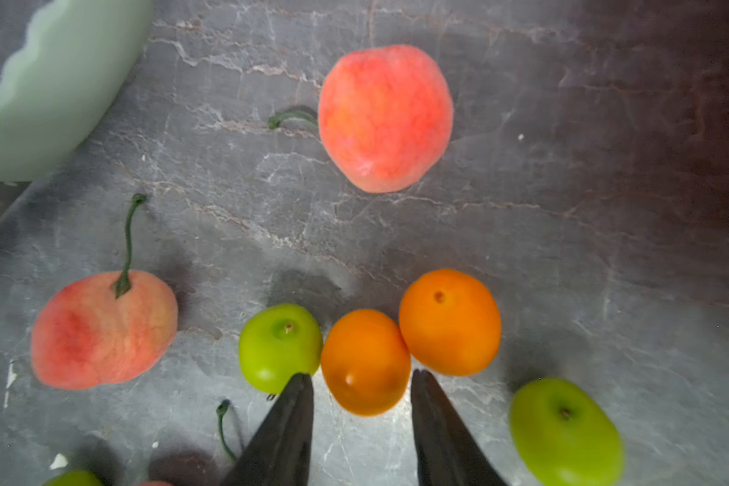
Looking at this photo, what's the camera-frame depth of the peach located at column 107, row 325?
About 10.3 centimetres
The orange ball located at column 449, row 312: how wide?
About 3.1 centimetres
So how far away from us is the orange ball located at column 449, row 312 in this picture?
About 9.4 centimetres
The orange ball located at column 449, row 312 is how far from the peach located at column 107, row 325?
About 11.4 centimetres
